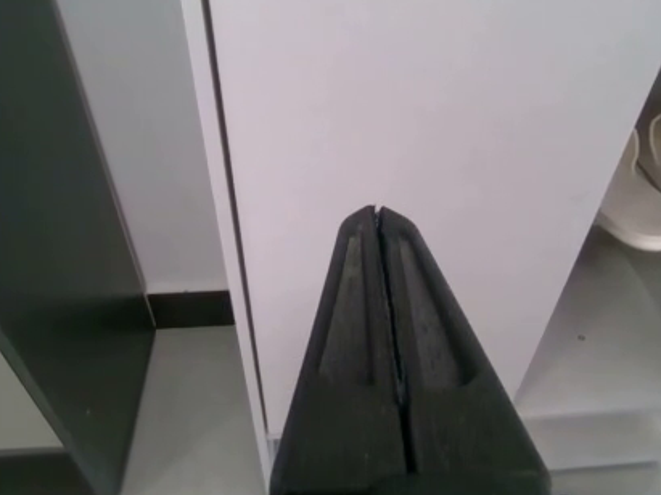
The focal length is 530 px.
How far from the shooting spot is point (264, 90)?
286 mm

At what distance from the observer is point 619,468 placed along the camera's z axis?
0.663m

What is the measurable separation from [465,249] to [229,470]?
1.477 feet

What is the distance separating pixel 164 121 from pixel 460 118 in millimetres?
391

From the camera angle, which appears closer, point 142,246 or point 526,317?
point 526,317

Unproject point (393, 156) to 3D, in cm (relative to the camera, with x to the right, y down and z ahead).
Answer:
(3.7, -5.5, 32.1)

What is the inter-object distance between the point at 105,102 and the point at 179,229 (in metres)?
0.186

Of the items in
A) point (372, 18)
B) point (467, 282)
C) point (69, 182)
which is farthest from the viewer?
point (69, 182)

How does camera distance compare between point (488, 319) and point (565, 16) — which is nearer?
point (565, 16)

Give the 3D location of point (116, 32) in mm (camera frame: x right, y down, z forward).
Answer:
(-212, -212, 528)

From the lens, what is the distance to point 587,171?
342 mm

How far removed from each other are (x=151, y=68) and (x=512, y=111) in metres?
0.394

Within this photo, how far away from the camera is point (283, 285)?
15.18 inches

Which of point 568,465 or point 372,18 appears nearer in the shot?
point 372,18

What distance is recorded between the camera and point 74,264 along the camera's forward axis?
20.85 inches

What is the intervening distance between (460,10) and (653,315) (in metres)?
0.538

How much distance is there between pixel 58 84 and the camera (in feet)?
1.655

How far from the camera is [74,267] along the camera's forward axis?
1.737ft

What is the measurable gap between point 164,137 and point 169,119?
0.078 ft

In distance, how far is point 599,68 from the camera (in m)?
0.294

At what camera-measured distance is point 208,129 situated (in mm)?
297

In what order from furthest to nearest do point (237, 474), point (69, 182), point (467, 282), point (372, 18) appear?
point (237, 474) > point (69, 182) > point (467, 282) > point (372, 18)

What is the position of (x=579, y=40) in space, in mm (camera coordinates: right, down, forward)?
(131, -110, 282)
